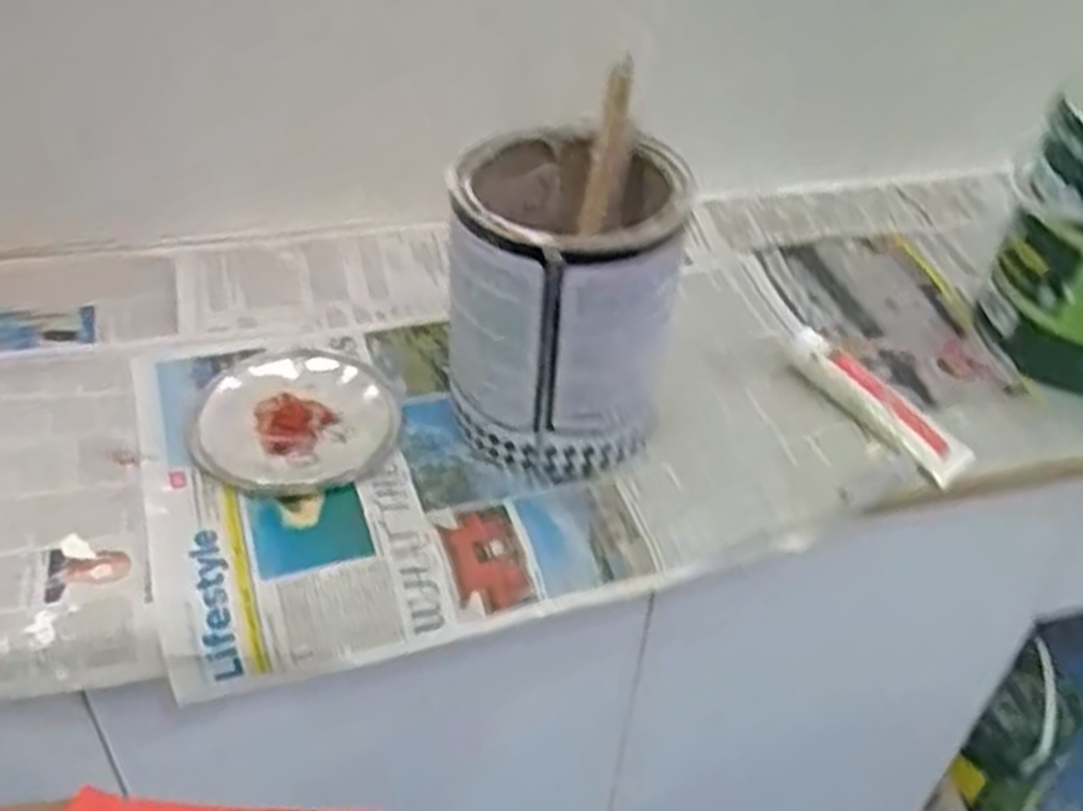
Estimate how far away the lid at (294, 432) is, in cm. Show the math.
Opposite edges: (190, 423), (401, 423)
Real size ≈ 16.3 cm
Size in pixels = 401 - 190 = 211 px
Focal length ≈ 1080 px
Depth = focal length * real size / size in pixels = 1080 * 16.3 / 211 = 83.4 cm
